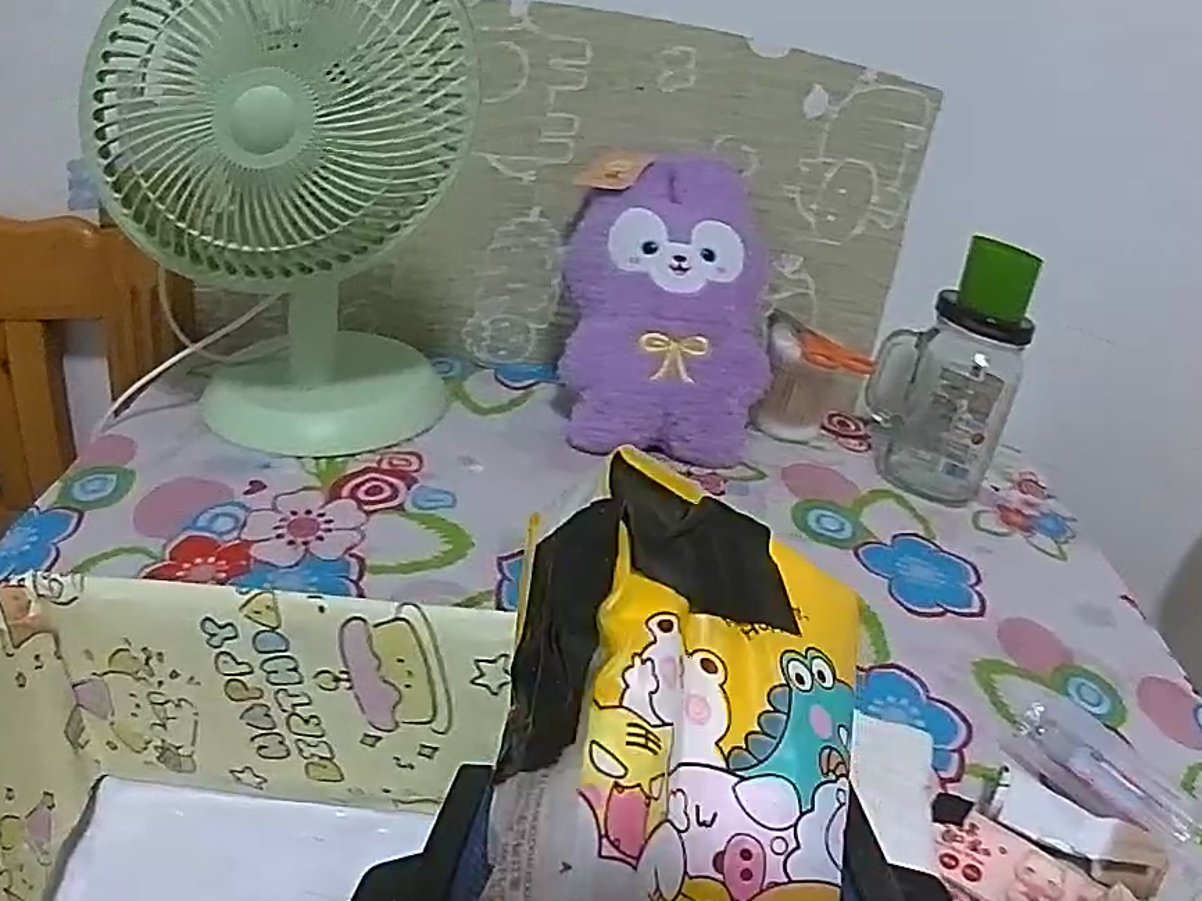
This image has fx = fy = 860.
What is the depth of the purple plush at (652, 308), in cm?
57.2
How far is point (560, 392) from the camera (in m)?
0.625
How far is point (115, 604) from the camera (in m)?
0.224
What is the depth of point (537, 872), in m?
0.085
